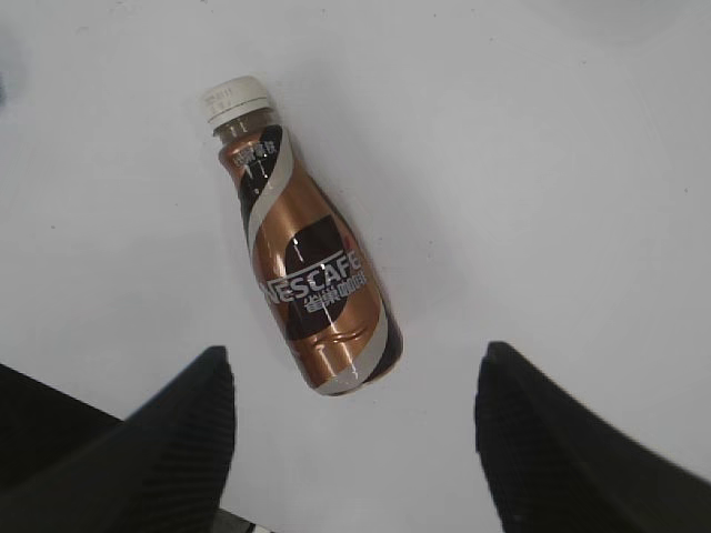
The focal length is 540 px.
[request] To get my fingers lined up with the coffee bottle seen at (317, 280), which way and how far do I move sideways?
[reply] 1.5 centimetres left
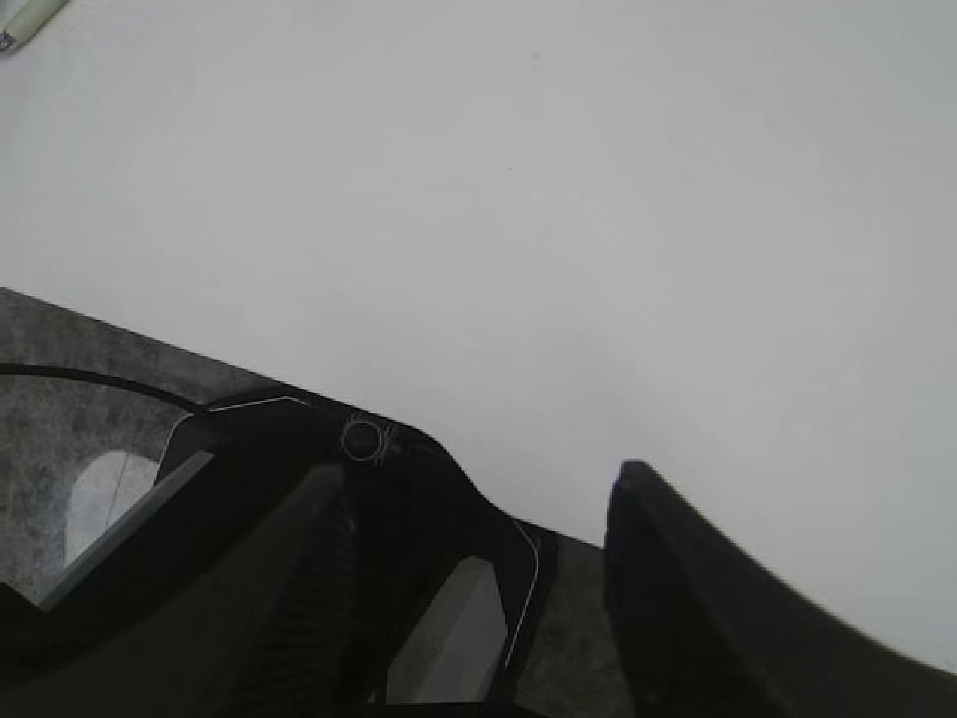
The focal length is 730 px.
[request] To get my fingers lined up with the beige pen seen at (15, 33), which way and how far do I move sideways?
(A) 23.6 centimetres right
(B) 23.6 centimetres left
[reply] B
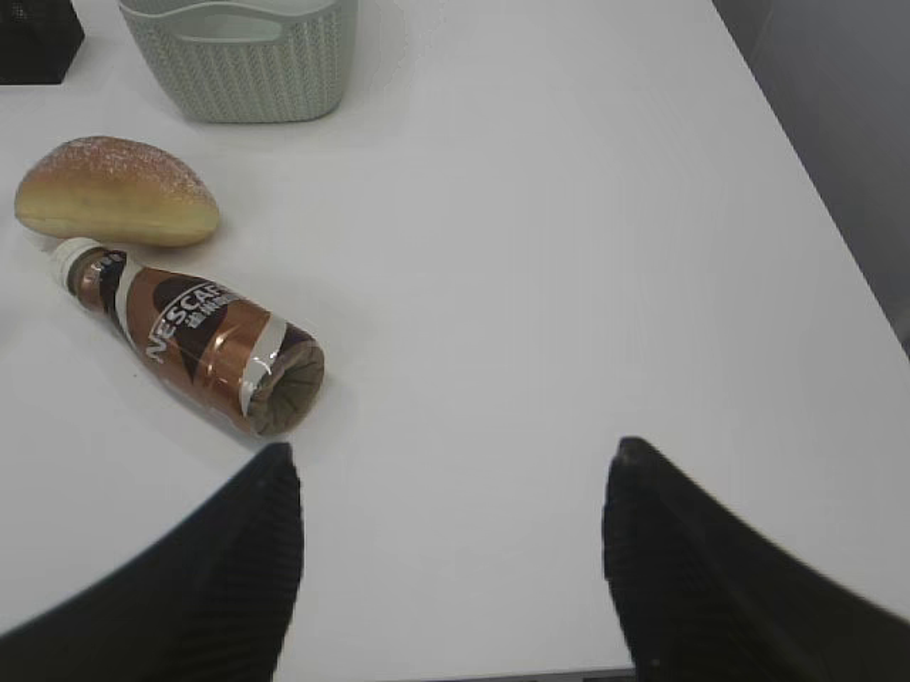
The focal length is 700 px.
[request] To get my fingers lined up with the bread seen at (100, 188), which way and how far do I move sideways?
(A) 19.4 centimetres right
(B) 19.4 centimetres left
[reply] B
